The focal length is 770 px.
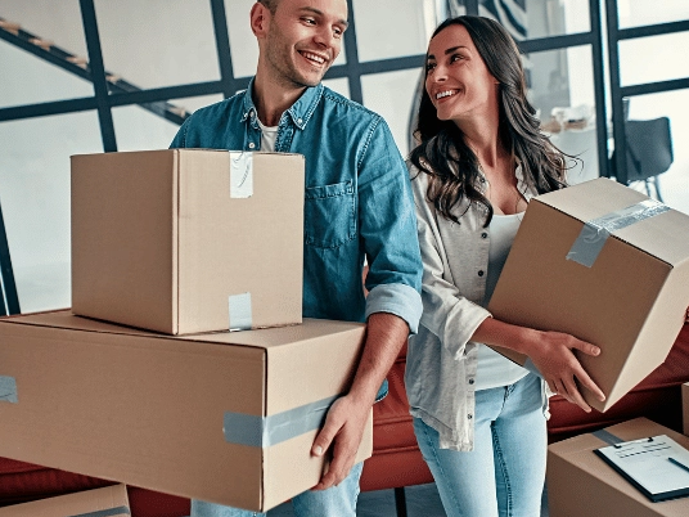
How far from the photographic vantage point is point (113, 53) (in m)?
3.89

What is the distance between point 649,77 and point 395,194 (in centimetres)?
346

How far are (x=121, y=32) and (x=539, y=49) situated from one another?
85.4 inches

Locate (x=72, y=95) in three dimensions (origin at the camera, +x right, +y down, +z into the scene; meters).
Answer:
(-1.41, -0.84, 3.92)

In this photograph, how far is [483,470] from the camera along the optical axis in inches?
53.4

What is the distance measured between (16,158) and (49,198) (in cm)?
26

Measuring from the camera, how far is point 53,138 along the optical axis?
3.96m

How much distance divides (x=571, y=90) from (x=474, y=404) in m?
3.20

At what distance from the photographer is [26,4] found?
149 inches

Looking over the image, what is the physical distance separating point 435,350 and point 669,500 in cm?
70

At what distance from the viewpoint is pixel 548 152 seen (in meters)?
1.48

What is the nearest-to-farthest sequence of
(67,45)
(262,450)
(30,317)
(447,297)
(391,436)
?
(262,450) < (30,317) < (447,297) < (391,436) < (67,45)

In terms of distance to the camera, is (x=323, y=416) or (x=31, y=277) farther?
(x=31, y=277)

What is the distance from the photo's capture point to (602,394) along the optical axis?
119 centimetres

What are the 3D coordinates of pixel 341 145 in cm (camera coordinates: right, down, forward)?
(-1, -17, 117)

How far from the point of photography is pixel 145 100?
13.0ft

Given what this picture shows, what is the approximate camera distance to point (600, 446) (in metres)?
1.90

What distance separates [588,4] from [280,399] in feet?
12.3

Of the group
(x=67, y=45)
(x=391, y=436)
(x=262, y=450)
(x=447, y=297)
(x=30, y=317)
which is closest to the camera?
(x=262, y=450)

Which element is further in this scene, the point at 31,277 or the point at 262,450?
the point at 31,277

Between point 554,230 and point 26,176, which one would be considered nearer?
point 554,230

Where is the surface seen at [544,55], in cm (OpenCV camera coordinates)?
(105, -107, 414)

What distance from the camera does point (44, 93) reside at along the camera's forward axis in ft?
12.7
